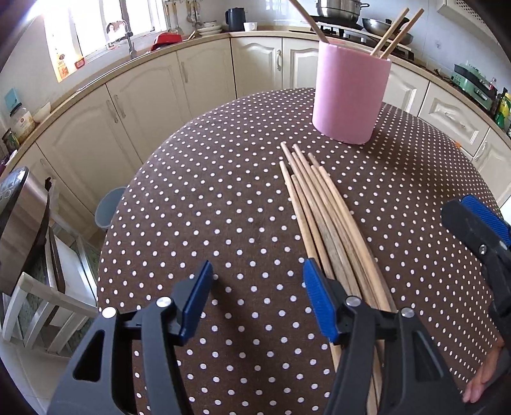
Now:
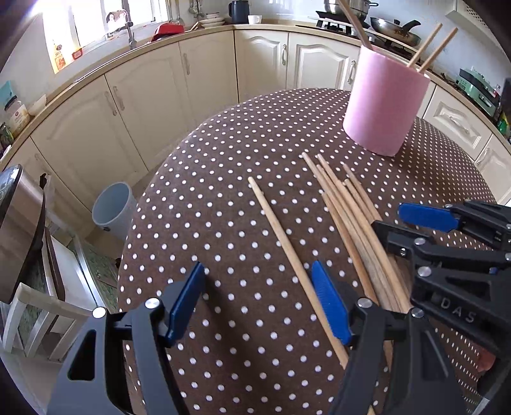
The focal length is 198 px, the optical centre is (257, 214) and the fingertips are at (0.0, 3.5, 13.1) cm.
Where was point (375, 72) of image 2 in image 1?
[332, 63]
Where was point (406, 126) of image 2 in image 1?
[372, 114]
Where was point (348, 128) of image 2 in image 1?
[315, 120]
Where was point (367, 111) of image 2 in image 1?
[329, 102]
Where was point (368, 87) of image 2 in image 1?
[328, 79]
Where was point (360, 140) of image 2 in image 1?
[325, 130]
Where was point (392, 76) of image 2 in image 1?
[348, 65]
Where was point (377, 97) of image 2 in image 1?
[337, 87]
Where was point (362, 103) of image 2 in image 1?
[324, 95]
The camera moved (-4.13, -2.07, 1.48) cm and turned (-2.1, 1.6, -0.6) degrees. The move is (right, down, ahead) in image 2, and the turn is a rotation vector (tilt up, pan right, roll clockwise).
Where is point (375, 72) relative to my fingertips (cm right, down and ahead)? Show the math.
Match in image 1: (332, 63)
Lens distortion: too large to triangulate
Estimated depth ~ 12.2 cm
Right of the camera ~ 11.0 cm
Down from the camera ~ -13.1 cm
From the fingertips = (right, down, depth) - fingertips = (11.0, -13.1, 12.2) - (0.0, 3.5, 13.1) = (11.0, -16.6, -0.9) cm
Between the fingers? no
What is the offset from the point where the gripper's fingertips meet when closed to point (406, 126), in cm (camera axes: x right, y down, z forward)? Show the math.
Match in image 1: (372, 114)
Lens distortion: too large to triangulate
Estimated depth ~ 15.0 cm
Right of the camera ~ 15.9 cm
Down from the camera ~ -9.3 cm
From the fingertips = (right, down, depth) - fingertips = (15.9, -9.3, 15.0) - (0.0, 3.5, 13.1) = (15.9, -12.8, 1.9) cm
Between the fingers? no
